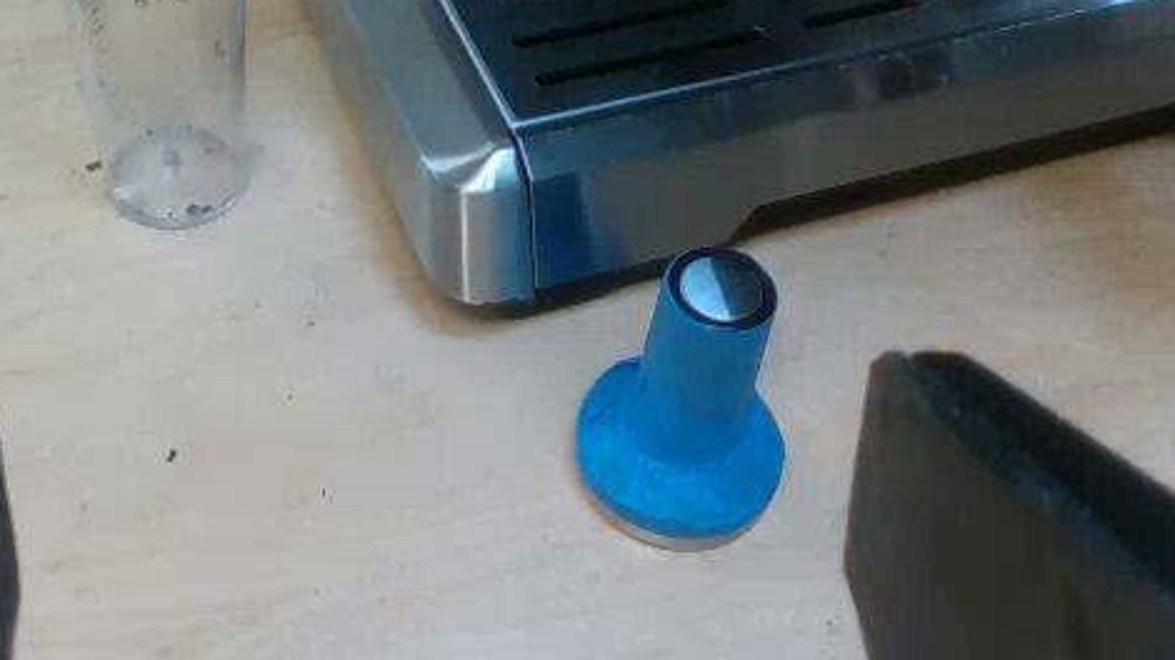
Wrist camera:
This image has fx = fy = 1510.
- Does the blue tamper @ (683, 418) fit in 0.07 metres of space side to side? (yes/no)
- Yes.
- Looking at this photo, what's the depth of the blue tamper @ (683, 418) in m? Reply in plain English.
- Looking through the camera, the blue tamper @ (683, 418) is about 0.35 metres away.
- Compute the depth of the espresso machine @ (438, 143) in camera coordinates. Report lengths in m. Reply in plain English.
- The z-distance from the camera to the espresso machine @ (438, 143) is 0.38 metres.
